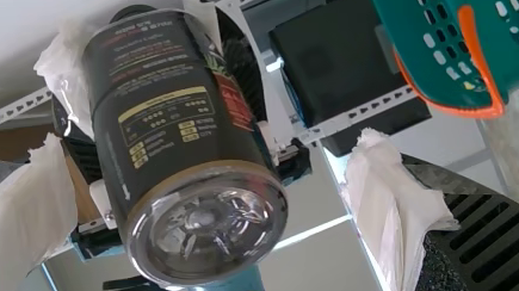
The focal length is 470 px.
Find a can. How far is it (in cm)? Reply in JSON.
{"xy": [196, 192], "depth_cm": 15.8}
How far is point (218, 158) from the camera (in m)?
0.159
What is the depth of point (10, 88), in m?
1.432
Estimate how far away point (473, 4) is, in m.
0.476
